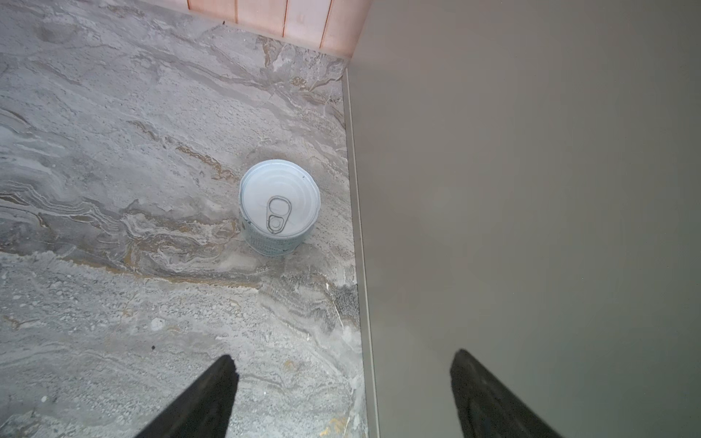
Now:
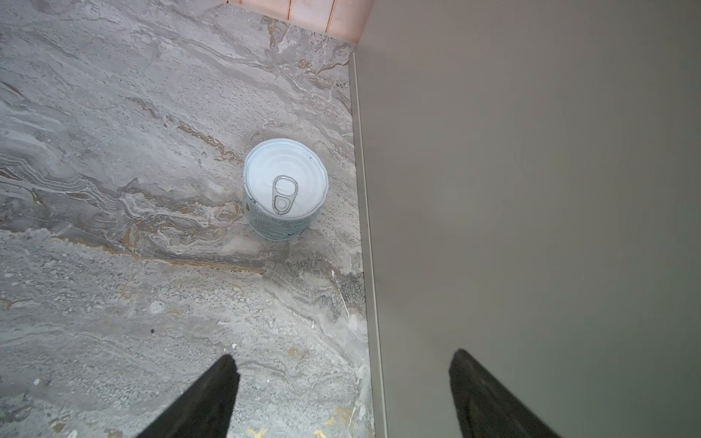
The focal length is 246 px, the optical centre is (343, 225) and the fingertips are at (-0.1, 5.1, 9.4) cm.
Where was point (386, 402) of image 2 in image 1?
[379, 410]
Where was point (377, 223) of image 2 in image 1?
[369, 237]
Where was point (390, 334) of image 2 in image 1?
[384, 342]
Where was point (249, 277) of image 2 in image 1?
[246, 292]
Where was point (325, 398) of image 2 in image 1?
[320, 408]
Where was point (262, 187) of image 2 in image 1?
[256, 208]
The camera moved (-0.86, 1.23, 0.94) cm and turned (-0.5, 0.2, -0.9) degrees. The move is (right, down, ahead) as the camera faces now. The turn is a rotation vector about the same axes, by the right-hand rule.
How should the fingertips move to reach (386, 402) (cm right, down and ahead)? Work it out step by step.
Match in image 1: (379, 410)
Lens distortion: small
Without the rotation = (379, 410) rotated by (0.5, -0.2, 0.9) degrees = (375, 407)
Parallax in x = 375 - 386 = -11 px
Pixels from centre = 375 - 343 = 32 px
Depth = (focal length * move right - pixels from centre * move ahead) / parallax = (246 * (-0.86) - 32 * 0.94) / (-11) = (-211.56 - 30.08) / (-11) = -241.64 / (-11) = 22.0 cm
Right of the camera ~ 3.9 cm
Down from the camera ~ 14.7 cm
From the fingertips = (right, down, depth) - fingertips = (3.9, 14.7, 22.0) - (-0.1, 5.1, 9.4) = (4.0, 9.6, 12.6) cm
Between the fingers? no
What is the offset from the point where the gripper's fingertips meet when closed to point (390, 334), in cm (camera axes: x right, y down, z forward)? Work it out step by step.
Match in image 1: (384, 342)
Lens distortion: small
Without the rotation = (384, 342) rotated by (0.5, -0.2, 0.9) degrees = (381, 340)
Parallax in x = 381 - 390 = -9 px, too small to triangulate
Depth by eye ~ 22.6 cm
Right of the camera ~ 4.3 cm
Down from the camera ~ 9.3 cm
From the fingertips = (right, down, depth) - fingertips = (4.3, 9.3, 22.6) - (-0.1, 5.1, 9.4) = (4.4, 4.2, 13.2) cm
Between the fingers? no
